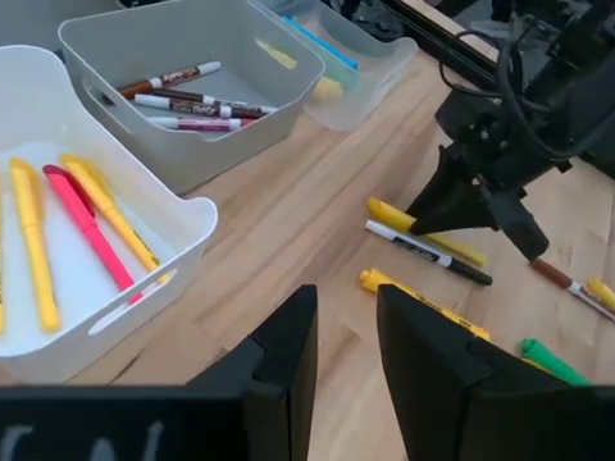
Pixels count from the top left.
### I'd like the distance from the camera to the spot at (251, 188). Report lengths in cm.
38 cm

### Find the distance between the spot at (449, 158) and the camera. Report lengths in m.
0.39 m

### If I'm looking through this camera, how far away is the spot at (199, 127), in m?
0.40 m

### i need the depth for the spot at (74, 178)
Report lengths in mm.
313 mm

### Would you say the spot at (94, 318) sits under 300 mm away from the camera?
yes

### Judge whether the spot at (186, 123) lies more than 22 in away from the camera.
no

